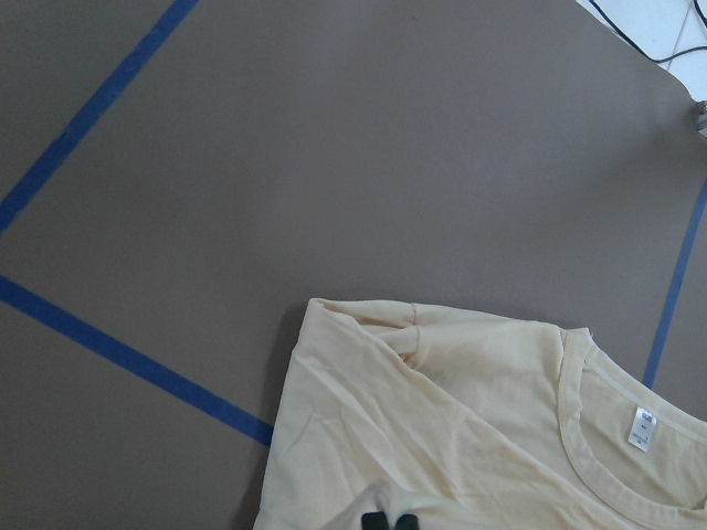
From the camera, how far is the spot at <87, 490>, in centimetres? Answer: The depth is 24.2 centimetres.
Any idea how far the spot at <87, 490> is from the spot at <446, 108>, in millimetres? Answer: It comes to 308 millimetres.
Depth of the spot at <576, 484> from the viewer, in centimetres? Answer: Roughly 33.1 centimetres from the viewpoint.
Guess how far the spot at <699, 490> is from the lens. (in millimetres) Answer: About 367 millimetres.
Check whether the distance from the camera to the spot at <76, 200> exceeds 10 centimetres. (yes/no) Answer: Yes.
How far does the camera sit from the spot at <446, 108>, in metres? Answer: Approximately 0.354 metres.
